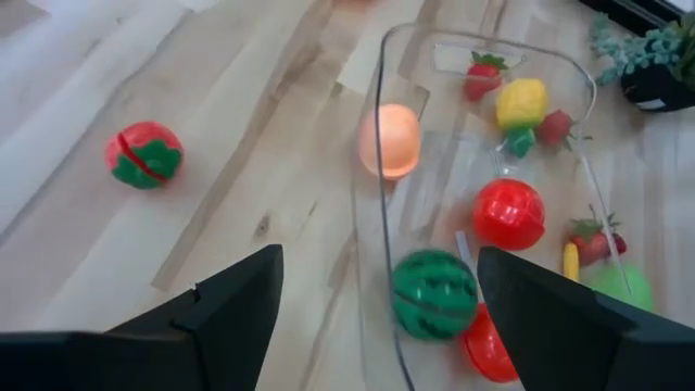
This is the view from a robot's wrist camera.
* **depth excess of the spot at pixel column 593, row 43 over the spot at pixel column 232, row 306 (cm):** 38.8
* **the spot at pixel column 59, row 216 camera depth (cm):** 23.0
* **depth of the spot at pixel column 639, row 59 (cm):** 39.2
* **d_depth(the spot at pixel column 294, row 229, the spot at pixel column 519, row 326) (cm):** 18.4
* **straight-line distance the spot at pixel column 593, row 43 to the spot at pixel column 79, row 250 (cm):** 59.8
* **the spot at pixel column 519, row 326 distance from the spot at pixel column 639, row 59 (cm):** 45.8
